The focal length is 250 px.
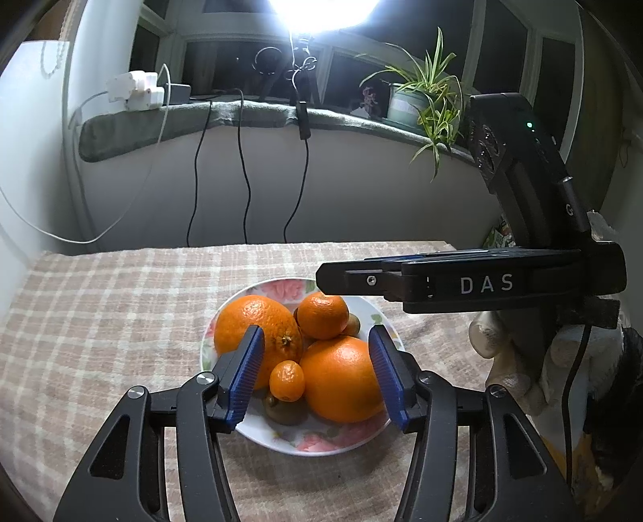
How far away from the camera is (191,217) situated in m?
0.425

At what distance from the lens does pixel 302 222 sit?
0.501 metres

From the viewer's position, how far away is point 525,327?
0.090 metres

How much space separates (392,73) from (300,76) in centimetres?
25.8

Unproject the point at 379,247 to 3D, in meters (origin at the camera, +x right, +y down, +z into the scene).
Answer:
(0.108, -0.033, 0.414)

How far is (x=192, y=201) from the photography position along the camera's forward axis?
409 millimetres

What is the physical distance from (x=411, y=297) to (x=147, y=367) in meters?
0.228

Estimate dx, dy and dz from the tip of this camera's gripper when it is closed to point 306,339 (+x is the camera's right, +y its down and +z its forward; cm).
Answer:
(-0.8, 2.3, 6.1)

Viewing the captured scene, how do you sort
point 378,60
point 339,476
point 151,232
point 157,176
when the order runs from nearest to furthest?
point 339,476 < point 157,176 < point 151,232 < point 378,60

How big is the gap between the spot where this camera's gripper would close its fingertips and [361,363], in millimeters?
44

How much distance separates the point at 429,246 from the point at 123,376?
523 mm

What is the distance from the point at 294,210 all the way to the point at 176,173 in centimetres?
23.5

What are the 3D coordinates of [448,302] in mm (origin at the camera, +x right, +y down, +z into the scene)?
(47, 13, 78)

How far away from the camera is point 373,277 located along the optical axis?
0.115 metres

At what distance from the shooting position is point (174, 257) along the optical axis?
0.978ft

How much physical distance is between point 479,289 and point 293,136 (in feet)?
1.337

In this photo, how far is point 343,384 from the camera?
0.141 metres

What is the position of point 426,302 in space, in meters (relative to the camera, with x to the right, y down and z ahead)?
(0.039, 0.013, 0.082)

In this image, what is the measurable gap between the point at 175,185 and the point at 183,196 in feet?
0.090

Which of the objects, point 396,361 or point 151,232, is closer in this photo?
point 396,361

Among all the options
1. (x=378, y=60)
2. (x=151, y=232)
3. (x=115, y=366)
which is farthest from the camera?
(x=378, y=60)

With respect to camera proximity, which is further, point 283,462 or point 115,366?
point 115,366

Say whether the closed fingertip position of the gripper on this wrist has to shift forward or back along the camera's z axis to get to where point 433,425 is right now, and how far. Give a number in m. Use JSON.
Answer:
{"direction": "back", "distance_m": 0.076}

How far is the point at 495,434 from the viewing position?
0.045m

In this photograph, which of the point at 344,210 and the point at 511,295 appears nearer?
the point at 511,295

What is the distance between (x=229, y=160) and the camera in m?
0.385

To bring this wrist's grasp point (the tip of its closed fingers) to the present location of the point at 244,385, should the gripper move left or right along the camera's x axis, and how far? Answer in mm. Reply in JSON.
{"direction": "left", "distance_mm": 28}
